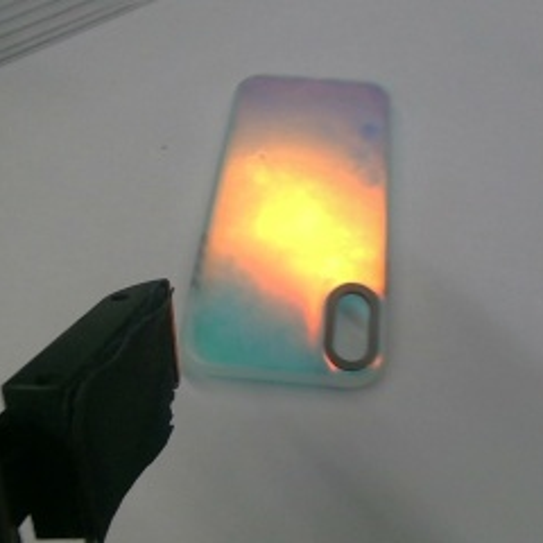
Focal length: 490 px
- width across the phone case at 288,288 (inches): 3
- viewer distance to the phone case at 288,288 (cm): 19
